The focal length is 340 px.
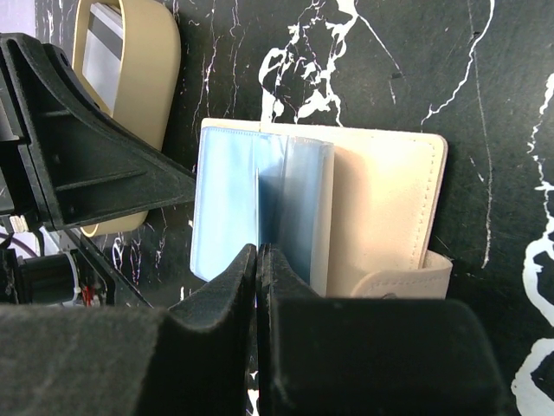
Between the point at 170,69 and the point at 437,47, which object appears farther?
the point at 170,69

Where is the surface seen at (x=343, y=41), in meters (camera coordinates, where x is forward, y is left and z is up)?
(0.147, -0.029, 0.074)

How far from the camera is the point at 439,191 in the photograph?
0.122 metres

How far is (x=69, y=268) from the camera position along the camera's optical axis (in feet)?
1.361

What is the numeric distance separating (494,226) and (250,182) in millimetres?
113

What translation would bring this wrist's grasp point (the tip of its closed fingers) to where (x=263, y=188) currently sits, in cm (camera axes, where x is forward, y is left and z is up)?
(2.3, -0.1, 2.8)

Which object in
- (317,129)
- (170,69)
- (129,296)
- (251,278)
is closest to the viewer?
(251,278)

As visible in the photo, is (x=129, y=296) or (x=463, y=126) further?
(x=129, y=296)

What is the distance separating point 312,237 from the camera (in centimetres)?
14.6

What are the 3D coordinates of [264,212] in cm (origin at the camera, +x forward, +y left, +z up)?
(17.1, 0.7, -0.1)

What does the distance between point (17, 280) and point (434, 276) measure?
43.3 centimetres

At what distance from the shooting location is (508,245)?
0.110m

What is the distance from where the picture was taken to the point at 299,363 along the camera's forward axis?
1.18 inches

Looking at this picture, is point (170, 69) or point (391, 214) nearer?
point (391, 214)

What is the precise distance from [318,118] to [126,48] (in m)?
0.131

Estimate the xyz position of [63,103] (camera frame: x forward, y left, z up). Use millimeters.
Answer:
(172, 109, 55)

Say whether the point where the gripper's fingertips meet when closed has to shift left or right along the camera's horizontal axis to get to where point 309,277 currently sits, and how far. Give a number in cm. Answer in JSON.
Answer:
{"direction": "right", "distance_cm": 2.2}

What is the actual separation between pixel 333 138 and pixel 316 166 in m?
0.017

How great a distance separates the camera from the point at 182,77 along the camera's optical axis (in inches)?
9.48

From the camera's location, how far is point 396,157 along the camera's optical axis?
0.130 m

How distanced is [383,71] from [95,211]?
0.171 m

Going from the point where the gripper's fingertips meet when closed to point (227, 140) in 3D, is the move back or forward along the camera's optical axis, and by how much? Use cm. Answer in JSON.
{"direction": "forward", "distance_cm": 4.2}

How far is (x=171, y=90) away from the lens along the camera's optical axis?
0.235m

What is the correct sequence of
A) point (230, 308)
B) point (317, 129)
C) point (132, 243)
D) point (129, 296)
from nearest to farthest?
point (230, 308) → point (317, 129) → point (132, 243) → point (129, 296)

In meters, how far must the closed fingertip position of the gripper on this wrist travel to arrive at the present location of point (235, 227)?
0.047

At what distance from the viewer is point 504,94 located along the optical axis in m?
0.107

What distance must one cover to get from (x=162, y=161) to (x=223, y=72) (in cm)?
6.6
